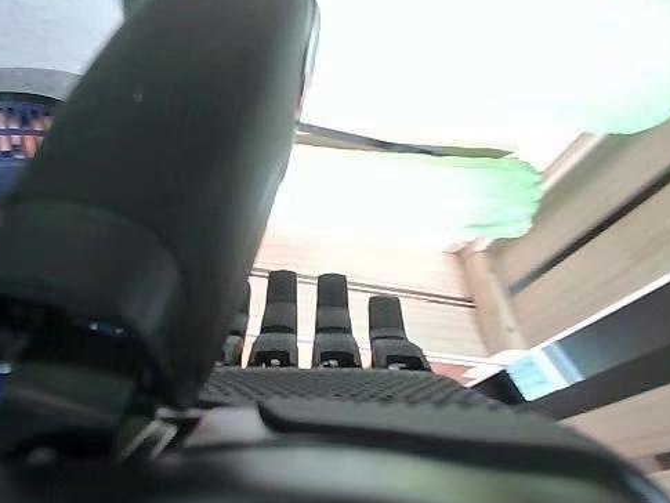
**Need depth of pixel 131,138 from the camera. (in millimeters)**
54

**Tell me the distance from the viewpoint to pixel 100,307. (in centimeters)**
4.5

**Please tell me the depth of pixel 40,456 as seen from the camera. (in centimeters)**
4.7

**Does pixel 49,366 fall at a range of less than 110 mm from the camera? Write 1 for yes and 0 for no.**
1

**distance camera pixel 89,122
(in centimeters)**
5.4

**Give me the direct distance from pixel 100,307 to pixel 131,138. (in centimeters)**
2.3

